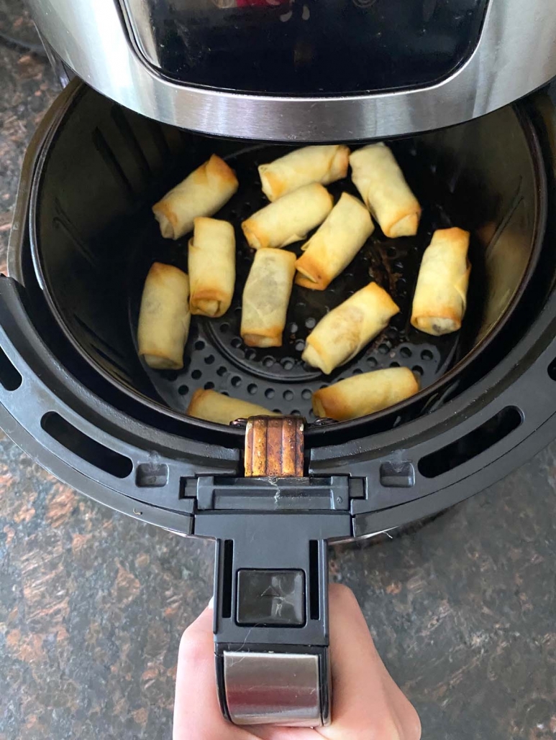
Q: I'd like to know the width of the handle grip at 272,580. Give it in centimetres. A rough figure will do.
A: 4 cm, roughly.
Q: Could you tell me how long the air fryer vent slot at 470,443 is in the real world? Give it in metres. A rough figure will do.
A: Roughly 0.05 m.
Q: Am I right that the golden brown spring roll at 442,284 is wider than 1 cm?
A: Yes.
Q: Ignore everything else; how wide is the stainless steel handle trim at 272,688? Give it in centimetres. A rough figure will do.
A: Approximately 3 cm.
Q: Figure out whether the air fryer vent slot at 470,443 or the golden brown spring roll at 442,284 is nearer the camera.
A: The air fryer vent slot is in front.
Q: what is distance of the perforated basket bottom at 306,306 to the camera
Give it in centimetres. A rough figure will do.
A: The depth is 47 cm.
